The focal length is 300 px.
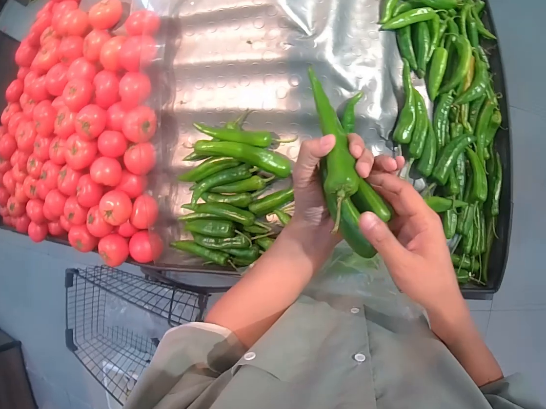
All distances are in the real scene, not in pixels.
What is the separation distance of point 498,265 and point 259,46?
621 millimetres

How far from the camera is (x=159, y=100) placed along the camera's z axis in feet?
1.766

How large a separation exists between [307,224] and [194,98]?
1.170ft

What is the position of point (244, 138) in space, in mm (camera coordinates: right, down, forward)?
(-49, -114, 508)

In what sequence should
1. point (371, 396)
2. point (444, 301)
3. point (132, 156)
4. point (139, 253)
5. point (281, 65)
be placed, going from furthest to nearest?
point (139, 253) > point (132, 156) > point (281, 65) > point (444, 301) > point (371, 396)

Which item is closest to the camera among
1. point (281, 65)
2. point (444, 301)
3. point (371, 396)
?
point (371, 396)

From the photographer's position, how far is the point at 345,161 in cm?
27.8

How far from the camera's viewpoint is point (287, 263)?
0.347m

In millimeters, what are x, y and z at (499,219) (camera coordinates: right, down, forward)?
(474, 22, 503)

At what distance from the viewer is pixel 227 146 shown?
1.615ft

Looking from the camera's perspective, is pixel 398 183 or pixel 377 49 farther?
pixel 377 49

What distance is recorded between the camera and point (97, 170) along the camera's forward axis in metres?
0.510

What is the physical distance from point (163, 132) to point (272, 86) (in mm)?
242

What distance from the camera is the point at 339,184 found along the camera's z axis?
26.8cm

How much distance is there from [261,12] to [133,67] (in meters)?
0.238

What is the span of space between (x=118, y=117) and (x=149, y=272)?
1091 mm

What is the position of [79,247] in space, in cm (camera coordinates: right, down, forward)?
(-46.9, 9.0, 61.0)

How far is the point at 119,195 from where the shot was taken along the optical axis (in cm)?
54.7

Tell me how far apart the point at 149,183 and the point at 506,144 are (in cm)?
75.9

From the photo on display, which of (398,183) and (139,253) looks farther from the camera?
(139,253)

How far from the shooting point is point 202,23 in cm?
47.3

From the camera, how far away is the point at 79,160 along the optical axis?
20.70 inches

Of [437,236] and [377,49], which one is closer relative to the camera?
[437,236]
